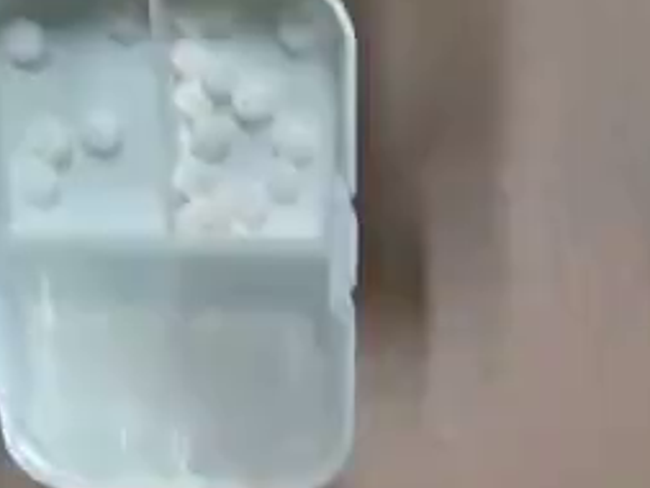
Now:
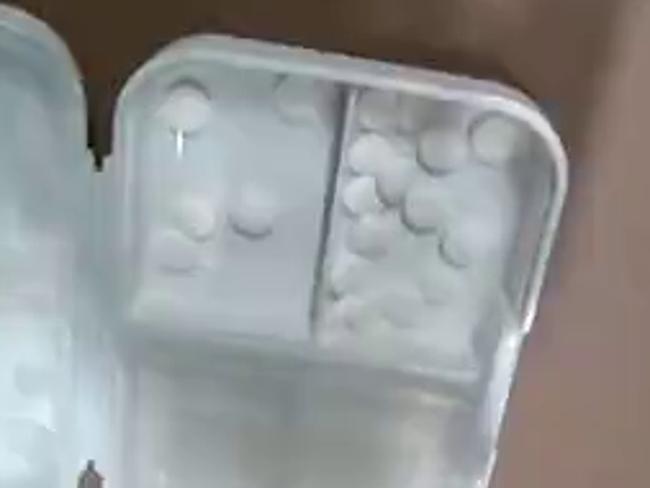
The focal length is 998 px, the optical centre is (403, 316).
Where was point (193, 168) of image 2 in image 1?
[39, 97]
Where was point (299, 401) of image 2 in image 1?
[173, 311]
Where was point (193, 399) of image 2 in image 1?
[76, 322]
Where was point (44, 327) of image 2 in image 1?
out of view
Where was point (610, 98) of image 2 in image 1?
out of view
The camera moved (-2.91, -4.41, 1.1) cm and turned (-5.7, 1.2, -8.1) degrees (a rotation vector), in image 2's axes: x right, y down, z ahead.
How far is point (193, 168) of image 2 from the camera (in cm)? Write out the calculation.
In image 1: (39, 97)
Lens distortion: small
With the camera's turn undone = (39, 97) rotated by (5.7, -1.2, 8.1) degrees = (47, -65)
Disparity in y = -65 - 168 = -233 px
Pixels from centre = -65 - 316 = -381 px
Depth = (focal length * move down - pixels from centre * move ahead) / disparity = (998 * (-4.41) - (-381) * 1.1) / (-233) = (-4401.18 - (-419.1)) / (-233) = -3982.08 / (-233) = 17.1 cm
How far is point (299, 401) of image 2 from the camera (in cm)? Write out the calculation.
In image 1: (173, 311)
Lens distortion: small
With the camera's turn undone = (173, 311) rotated by (5.7, -1.2, 8.1) degrees = (159, 177)
Disparity in y = 177 - 401 = -224 px
Pixels from centre = 177 - 316 = -139 px
Depth = (focal length * move down - pixels from centre * move ahead) / disparity = (998 * (-4.41) - (-139) * 1.1) / (-224) = (-4401.18 - (-152.9)) / (-224) = -4248.28 / (-224) = 19.0 cm
